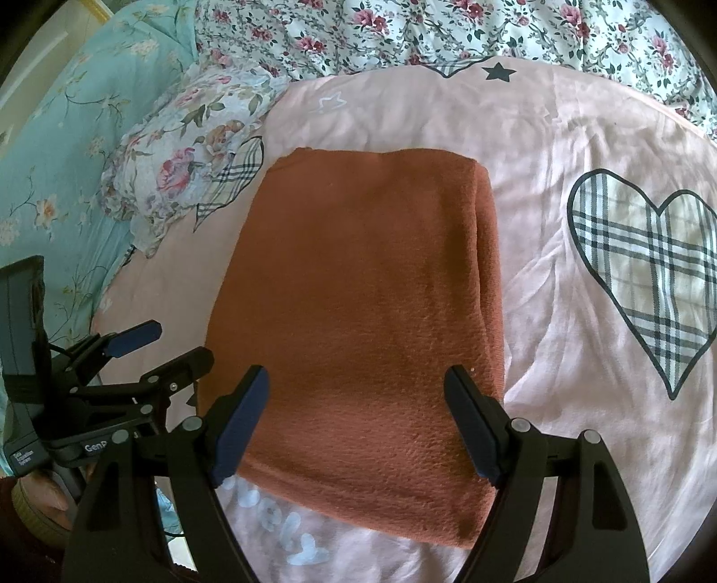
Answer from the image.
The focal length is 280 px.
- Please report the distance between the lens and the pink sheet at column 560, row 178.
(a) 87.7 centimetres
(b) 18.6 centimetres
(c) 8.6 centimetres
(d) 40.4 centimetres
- b
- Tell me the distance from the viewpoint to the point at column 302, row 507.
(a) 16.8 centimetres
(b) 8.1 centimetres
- a
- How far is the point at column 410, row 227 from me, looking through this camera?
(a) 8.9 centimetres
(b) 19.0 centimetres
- b
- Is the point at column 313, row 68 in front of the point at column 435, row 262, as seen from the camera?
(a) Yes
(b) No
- b
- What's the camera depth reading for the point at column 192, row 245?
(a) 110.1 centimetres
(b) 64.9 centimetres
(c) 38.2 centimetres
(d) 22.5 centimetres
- c
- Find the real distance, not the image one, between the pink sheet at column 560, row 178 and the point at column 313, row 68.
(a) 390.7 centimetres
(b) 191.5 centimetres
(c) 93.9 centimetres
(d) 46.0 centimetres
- d
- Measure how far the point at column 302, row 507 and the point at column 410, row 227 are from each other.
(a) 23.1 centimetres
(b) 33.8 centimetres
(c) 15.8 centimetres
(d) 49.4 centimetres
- a
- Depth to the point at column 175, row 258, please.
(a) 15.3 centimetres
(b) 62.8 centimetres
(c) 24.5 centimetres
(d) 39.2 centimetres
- d
